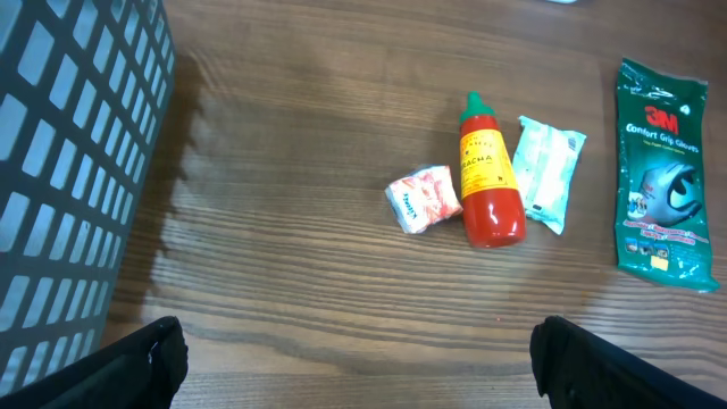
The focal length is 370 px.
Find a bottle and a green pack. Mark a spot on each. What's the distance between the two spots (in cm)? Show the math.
Bottle: pixel (491, 194), depth ≈ 36.4 cm
Green pack: pixel (662, 233), depth ≈ 44.3 cm
Offset in the image plane ≈ 24.1 cm
Depth offset = 44.3 − 36.4 = 7.9 cm
Distance = √(offset in the image plane² + depth offset²) = √(24.1² + 7.9²) = 25.4 cm
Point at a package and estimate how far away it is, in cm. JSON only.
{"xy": [549, 147], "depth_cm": 41.6}
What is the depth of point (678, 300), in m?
0.44
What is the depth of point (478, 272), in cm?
40.1
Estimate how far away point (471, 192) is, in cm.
37.5
